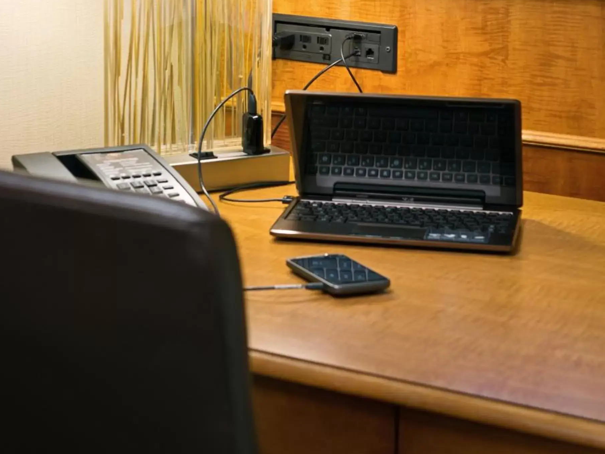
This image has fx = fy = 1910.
What's the real length of the laptop, longest dimension? (in m) Just the number.
0.26
Give me the depth of the laptop keyboard at (405,222). (in m) Just the number.
2.11
Could you tell me how far apart the black cable at (203,137) and the laptop keyboard at (405,222) really are? (in m) Just the number.
0.31
how long the laptop keyboard at (405,222) is? (in m) Just the number.
0.25
